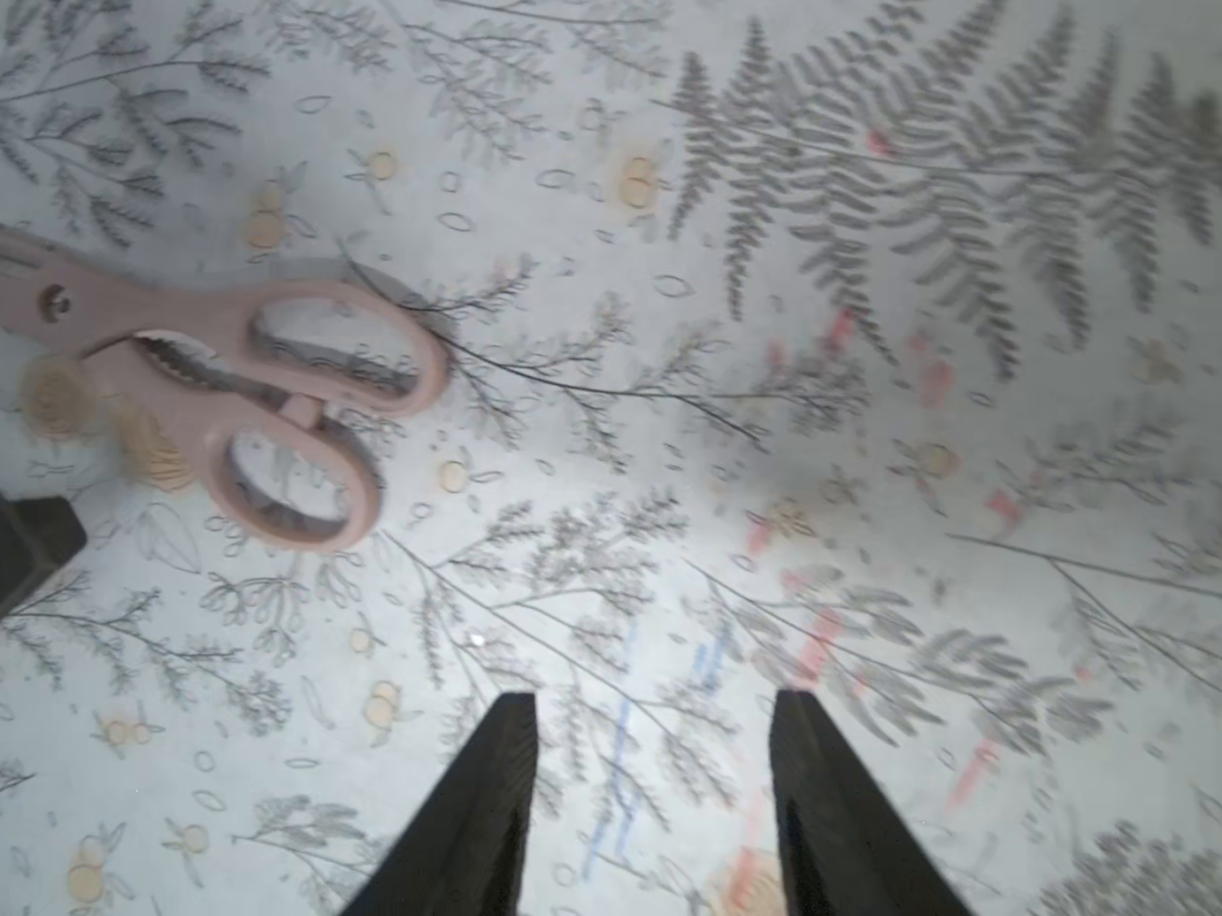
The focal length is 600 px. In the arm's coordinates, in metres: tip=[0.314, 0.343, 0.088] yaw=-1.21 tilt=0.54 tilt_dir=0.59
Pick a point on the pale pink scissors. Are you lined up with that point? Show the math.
Pale pink scissors: pixel (3, 272)
Where the gripper would land: (689, 596)
Gap right in the picture ≈ -0.224 m
Gap up in the picture ≈ 0.089 m
Picture right, in the arm's axes = (cos(yaw), sin(yaw)) = (cos(-1.21), sin(-1.21)) = (0.353, -0.936)
Picture up, in the arm's axes = (-sin(yaw), cos(yaw)) = (0.936, 0.353)
Move = gap right · picture right + gap up · picture up = -0.224 · (0.353, -0.936) + 0.089 · (0.936, 0.353) = (0.004, 0.241) m
Goal = tip + move = (0.314, 0.343) + (0.004, 0.241) = (0.318, 0.584) m
Length of the move = √(0.004² + 0.241²) = 0.241 m
Lined up (within 0.02 m)? 0.241 ≥ 0.02, so no
